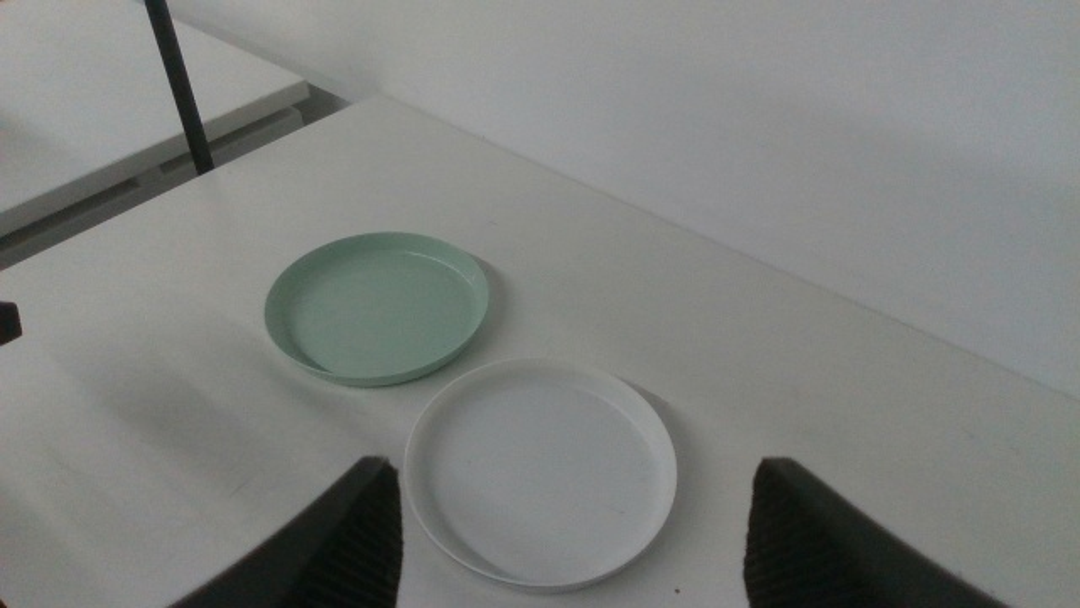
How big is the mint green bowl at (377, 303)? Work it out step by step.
Physical span ≈ 18.5 cm
Edges: (265, 309), (486, 309)
Span in the image = 486 − 265 = 221 px
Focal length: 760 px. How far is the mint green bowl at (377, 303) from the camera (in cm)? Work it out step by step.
Depth = focal length × physical span ÷ span in the image = 760 × 18.5 ÷ 221 = 63.6 cm
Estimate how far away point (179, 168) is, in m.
0.889
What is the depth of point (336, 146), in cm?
86.7
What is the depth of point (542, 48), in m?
0.751
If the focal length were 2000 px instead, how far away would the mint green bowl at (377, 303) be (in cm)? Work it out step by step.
Depth = focal length × physical span ÷ span in the image = 2000 × 18.5 ÷ 221 = 167.4 cm
